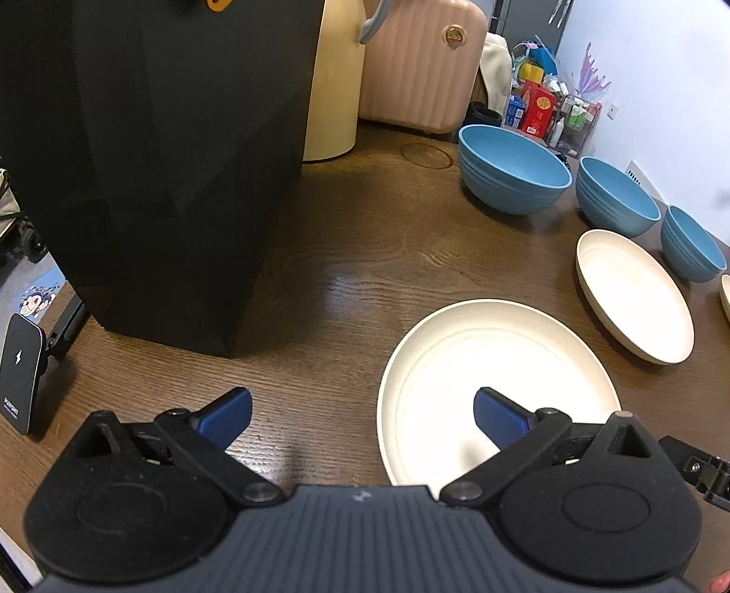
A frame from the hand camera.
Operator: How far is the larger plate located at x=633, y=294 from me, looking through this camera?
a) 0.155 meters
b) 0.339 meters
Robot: b) 0.339 meters
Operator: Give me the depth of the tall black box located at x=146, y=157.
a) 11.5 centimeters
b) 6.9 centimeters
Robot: a) 11.5 centimeters
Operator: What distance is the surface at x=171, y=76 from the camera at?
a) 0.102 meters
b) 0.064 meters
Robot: a) 0.102 meters
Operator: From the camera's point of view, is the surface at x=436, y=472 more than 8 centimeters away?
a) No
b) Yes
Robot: b) Yes
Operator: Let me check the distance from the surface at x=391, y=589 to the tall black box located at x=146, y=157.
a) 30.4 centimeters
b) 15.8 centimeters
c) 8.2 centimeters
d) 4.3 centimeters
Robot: b) 15.8 centimeters
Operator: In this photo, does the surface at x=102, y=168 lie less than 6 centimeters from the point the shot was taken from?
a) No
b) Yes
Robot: a) No
